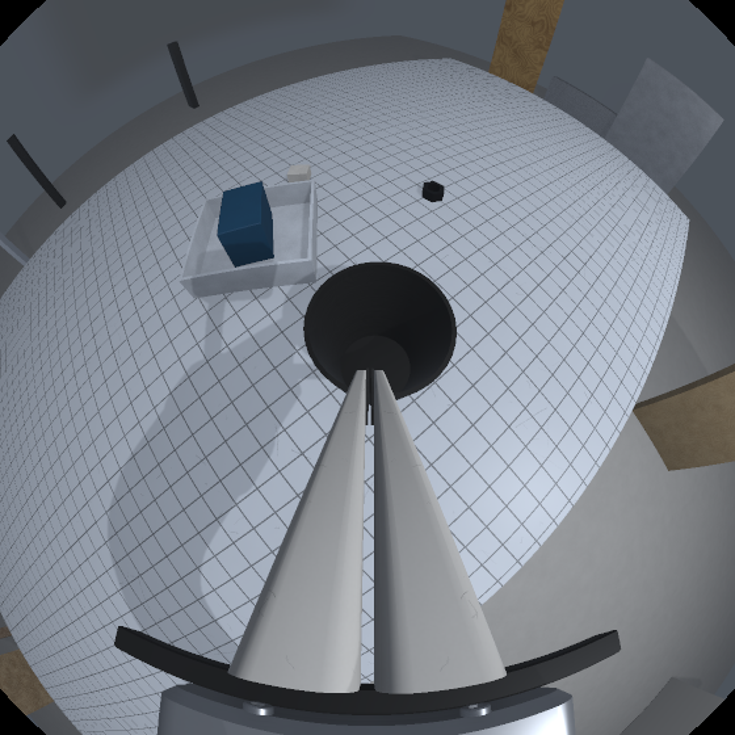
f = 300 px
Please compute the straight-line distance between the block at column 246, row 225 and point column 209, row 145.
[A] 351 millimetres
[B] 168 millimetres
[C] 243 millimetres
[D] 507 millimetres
[A]
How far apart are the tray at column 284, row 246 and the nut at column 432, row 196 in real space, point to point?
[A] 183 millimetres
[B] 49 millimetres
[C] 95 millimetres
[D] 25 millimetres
[A]
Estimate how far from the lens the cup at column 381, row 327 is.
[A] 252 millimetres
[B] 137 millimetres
[A]
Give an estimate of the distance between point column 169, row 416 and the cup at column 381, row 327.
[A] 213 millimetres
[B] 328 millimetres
[A]
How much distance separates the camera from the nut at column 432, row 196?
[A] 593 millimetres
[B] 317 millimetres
[B]
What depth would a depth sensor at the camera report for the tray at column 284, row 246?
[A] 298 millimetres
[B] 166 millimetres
[A]
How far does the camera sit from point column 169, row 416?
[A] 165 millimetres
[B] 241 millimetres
[B]
